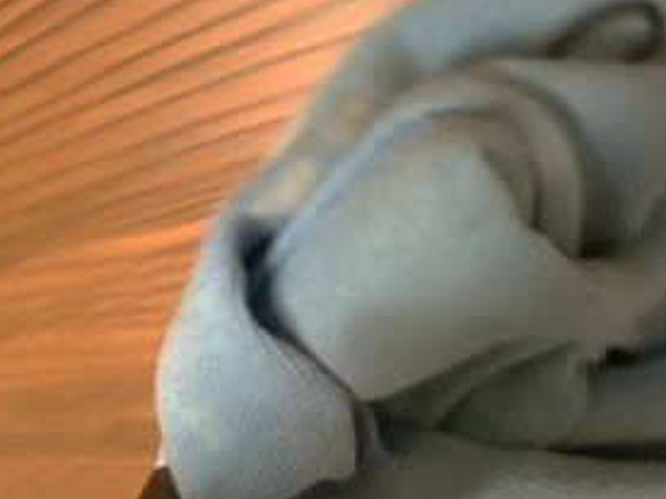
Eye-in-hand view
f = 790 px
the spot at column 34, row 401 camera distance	0.316 meters
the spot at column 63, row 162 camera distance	0.274 meters
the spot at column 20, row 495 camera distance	0.336 meters
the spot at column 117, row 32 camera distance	0.253 meters
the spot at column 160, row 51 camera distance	0.251 meters
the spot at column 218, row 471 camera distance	0.082 meters
